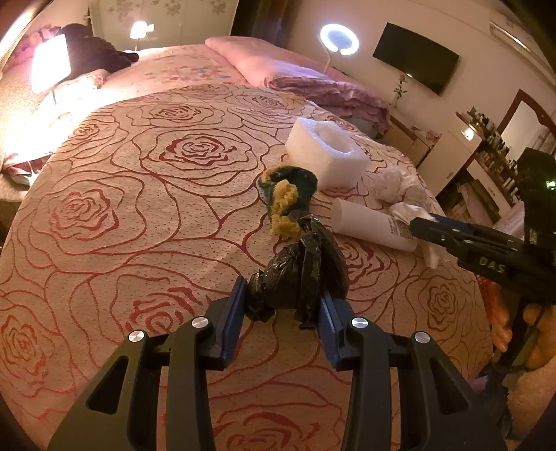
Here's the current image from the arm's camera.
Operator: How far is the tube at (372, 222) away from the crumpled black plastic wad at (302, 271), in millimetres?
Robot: They're about 115 millimetres apart.
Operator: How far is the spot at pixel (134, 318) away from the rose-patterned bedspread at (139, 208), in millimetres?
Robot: They're about 88 millimetres apart.
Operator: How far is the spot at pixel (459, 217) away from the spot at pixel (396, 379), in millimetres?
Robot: They're about 1771 millimetres apart.
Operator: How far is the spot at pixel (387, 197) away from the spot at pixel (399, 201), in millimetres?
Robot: They're about 16 millimetres apart.
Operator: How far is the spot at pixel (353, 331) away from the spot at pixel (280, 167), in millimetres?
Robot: They're about 140 millimetres apart.
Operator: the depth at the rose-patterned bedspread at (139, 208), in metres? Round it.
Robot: That's 0.15 metres.
